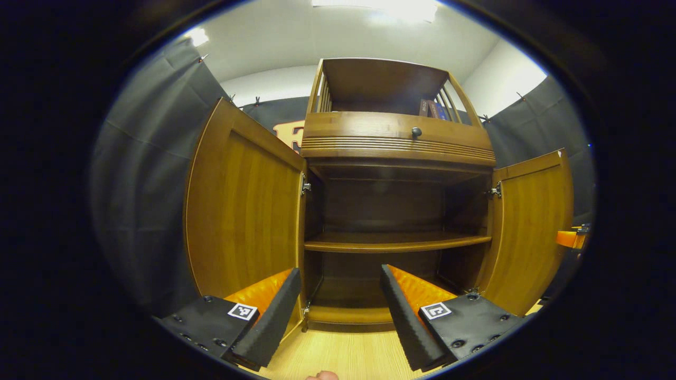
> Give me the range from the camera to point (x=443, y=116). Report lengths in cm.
Roughly 59.4 cm.
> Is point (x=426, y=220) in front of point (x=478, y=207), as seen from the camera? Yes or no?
No.
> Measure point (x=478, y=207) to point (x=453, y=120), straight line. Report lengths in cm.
Roughly 43.5 cm.
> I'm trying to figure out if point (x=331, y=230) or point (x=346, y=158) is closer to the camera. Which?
Point (x=346, y=158).
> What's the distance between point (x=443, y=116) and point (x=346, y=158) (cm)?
Roughly 59.4 cm.
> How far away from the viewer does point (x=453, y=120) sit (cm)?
Roughly 54.7 cm.
